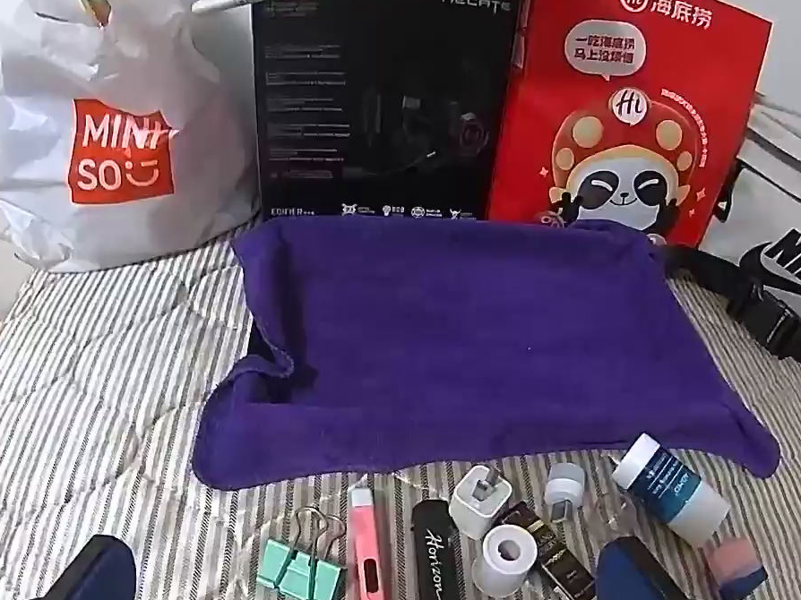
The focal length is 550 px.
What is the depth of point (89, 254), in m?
0.428
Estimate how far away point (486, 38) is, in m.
0.366
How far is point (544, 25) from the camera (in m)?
0.342
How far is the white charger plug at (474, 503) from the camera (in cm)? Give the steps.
Real size ≈ 3.6 cm
Opposite edges: (457, 525), (499, 474)
Size in the image = √((499 − 457)² + (525 − 474)²) = 66 px
Depth = focal length × real size ÷ size in the image = 550 × 3.6 ÷ 66 = 30.0 cm
